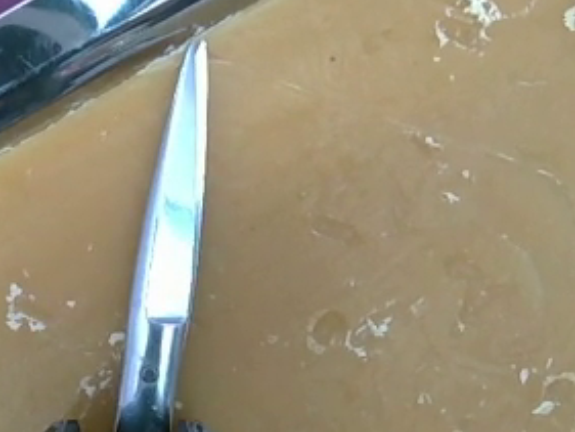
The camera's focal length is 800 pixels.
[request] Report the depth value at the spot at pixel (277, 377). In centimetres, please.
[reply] 14.8 cm
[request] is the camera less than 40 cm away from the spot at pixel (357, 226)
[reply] yes
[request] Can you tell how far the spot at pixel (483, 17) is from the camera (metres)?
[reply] 0.154 m
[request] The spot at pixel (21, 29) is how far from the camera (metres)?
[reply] 0.139 m
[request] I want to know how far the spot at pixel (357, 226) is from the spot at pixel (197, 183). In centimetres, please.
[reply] 3.0 cm
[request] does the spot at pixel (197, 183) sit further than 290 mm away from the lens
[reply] no
